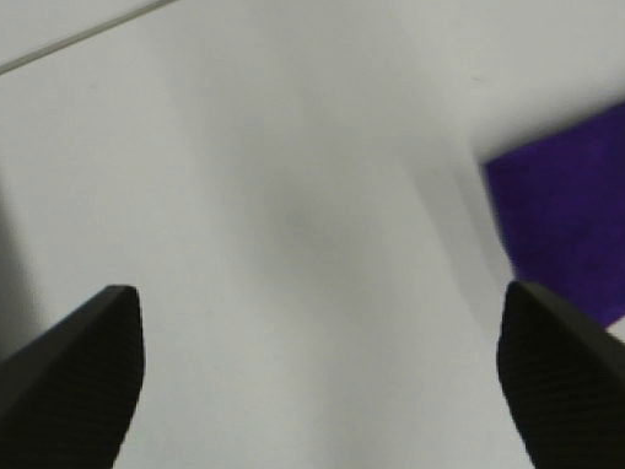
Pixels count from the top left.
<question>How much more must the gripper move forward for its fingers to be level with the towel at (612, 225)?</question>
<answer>22.1 centimetres ahead.</answer>
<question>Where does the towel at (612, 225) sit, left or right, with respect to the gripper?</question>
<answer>Right, as far as I can tell.</answer>
